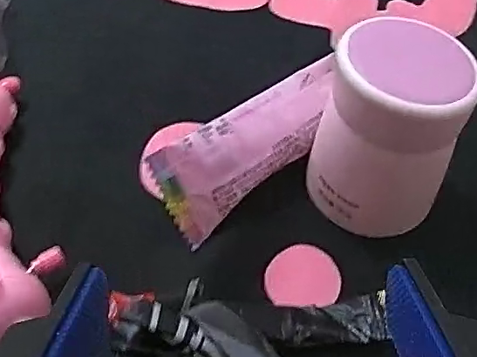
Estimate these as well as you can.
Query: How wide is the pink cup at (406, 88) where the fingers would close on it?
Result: 0.045 metres
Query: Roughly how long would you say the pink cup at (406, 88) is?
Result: 0.079 metres
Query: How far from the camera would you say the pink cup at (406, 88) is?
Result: 0.158 metres
